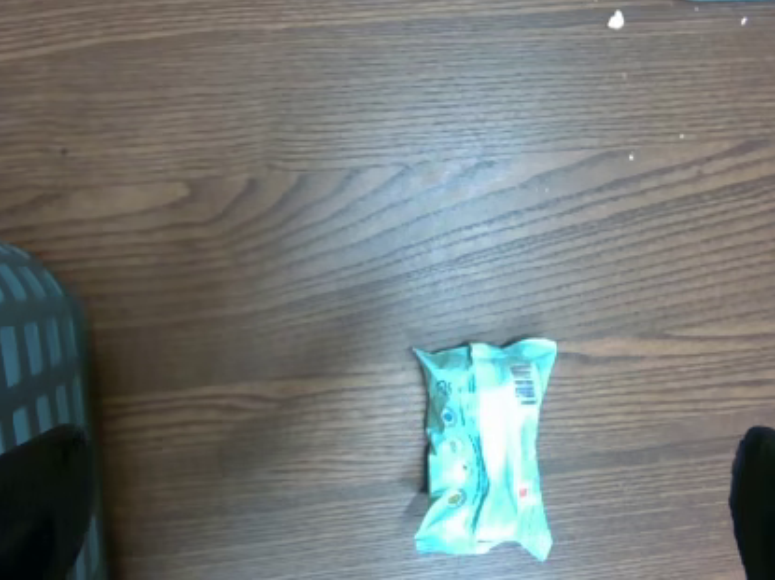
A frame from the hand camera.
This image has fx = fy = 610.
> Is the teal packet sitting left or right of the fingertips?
right
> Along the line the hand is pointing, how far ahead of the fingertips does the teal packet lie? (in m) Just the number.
0.212
